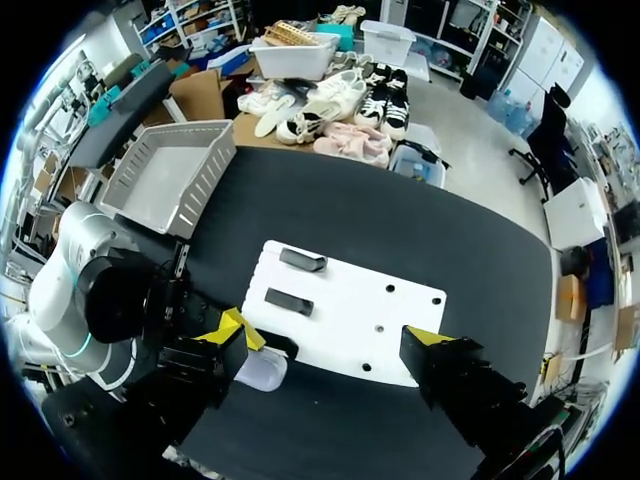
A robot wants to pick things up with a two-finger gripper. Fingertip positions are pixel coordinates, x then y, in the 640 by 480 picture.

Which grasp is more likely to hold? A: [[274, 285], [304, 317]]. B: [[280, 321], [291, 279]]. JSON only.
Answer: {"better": "B", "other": "finger_hits_object"}

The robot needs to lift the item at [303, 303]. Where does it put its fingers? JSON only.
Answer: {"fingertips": [[286, 316], [295, 288]]}

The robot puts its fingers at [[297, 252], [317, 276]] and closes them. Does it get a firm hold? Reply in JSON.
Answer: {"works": false, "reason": "finger_hits_object"}

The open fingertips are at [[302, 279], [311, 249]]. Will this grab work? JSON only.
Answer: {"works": true}

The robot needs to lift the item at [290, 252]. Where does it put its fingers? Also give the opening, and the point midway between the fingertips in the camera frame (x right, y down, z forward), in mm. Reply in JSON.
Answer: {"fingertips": [[299, 277], [308, 249]], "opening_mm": 42, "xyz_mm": [-29, 18, 303]}

